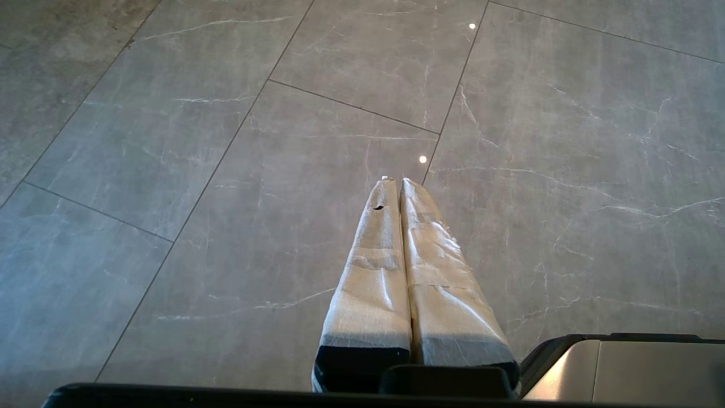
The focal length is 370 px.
Seen from the camera, the point at (18, 361) lies at a depth of 65.8 cm.
Seen from the camera, the point at (497, 118) lies at a depth of 81.5 cm.
Seen from the camera, the point at (402, 38) lies at a depth of 89.8 cm.
Seen from the camera, the point at (194, 151) lies at a depth of 79.6 cm.
Seen from the camera, the point at (642, 255) lies at a depth of 70.7 cm.
Seen from the camera, the point at (75, 273) lies at a depth of 71.0 cm.
Seen from the camera, the point at (685, 229) lies at a depth of 72.4 cm.
